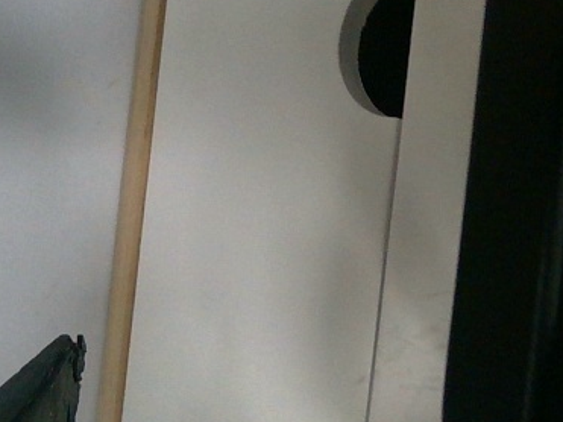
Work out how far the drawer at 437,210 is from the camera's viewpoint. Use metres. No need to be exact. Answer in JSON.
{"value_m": 0.13}
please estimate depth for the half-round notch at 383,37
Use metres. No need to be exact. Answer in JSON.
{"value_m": 0.15}
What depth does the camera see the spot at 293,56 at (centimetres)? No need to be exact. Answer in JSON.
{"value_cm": 17}
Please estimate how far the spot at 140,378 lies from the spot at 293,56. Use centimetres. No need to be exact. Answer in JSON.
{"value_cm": 12}
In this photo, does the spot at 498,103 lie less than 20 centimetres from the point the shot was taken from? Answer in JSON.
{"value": true}
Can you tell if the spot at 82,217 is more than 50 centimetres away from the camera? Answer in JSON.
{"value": false}
